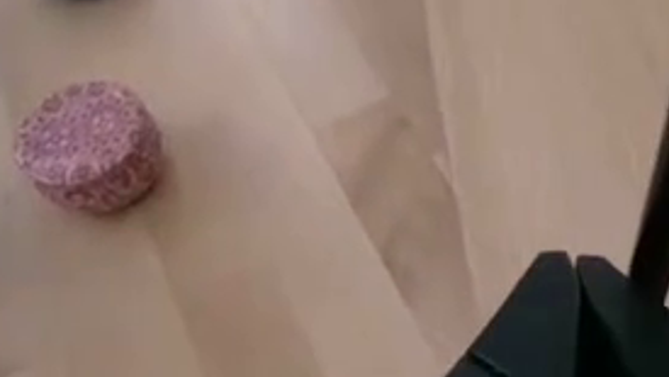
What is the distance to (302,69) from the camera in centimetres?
46.0

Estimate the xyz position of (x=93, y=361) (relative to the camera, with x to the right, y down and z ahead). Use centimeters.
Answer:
(-10.3, 7.6, 38.4)

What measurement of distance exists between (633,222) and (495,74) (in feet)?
0.223

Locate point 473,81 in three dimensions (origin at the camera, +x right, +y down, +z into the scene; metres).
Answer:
(0.044, -0.034, 0.245)

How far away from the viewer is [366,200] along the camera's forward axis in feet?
1.325

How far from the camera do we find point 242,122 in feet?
1.462

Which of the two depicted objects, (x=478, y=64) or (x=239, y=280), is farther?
(x=239, y=280)

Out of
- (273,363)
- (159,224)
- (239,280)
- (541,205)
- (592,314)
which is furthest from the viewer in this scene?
(159,224)

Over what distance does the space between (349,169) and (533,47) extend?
181mm

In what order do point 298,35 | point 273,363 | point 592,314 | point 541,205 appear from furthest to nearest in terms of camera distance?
point 298,35, point 273,363, point 541,205, point 592,314

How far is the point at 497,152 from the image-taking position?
22.8 cm

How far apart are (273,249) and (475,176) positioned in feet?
0.620

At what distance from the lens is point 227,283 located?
0.393m

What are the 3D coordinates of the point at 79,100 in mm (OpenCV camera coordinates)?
(-122, -44, 422)

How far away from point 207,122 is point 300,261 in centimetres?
10.5

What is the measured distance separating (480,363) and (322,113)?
37.3 centimetres

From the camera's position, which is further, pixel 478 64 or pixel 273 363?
pixel 273 363

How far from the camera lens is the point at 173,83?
470 mm

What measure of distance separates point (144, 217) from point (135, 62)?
0.109 metres

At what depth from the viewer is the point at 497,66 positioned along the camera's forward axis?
24.6 cm

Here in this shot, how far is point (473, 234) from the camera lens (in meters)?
0.215

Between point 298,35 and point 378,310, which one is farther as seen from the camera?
point 298,35

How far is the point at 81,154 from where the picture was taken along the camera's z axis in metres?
0.403
